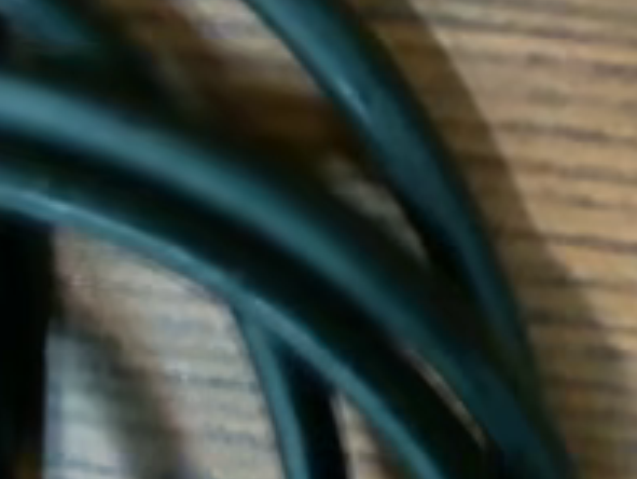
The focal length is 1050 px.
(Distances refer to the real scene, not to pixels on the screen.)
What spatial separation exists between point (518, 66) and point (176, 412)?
46 millimetres

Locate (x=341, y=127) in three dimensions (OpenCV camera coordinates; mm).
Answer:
(2, -9, 87)

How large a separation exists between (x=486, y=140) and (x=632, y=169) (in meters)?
0.012

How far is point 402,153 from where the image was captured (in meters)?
0.081

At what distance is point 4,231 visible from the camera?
0.096m

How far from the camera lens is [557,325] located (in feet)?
0.291

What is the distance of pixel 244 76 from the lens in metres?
0.088

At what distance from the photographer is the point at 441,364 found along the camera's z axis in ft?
0.273

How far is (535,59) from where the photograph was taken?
0.081m

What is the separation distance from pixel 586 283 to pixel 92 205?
0.130ft

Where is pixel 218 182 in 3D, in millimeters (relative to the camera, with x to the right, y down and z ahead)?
(-7, -4, 83)

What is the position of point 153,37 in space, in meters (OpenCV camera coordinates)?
(-0.013, -0.016, 0.088)

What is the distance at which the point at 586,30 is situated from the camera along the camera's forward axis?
0.079 metres

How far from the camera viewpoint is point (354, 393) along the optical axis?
0.278 feet

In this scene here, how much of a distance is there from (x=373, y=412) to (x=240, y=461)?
0.022 m

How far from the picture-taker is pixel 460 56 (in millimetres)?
82
